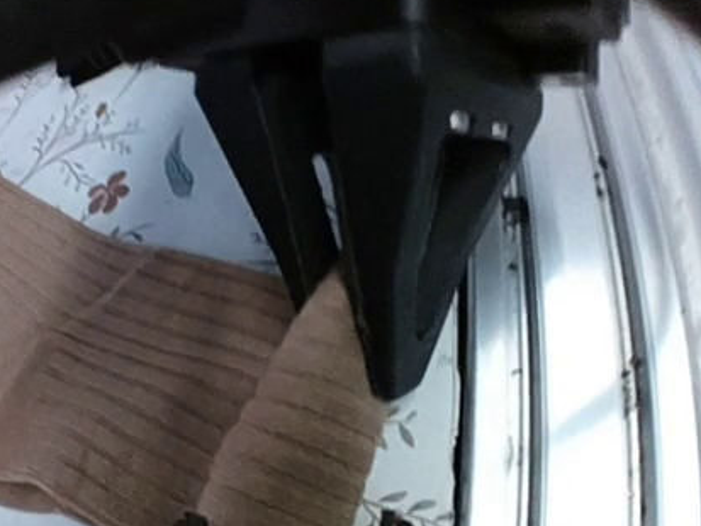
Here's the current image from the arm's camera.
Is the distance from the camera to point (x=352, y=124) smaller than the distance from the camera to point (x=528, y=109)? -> Yep
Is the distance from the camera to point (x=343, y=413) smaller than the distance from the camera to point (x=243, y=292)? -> Yep
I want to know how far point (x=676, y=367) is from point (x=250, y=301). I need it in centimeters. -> 11.6 centimeters
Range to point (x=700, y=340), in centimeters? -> 13.4 centimeters
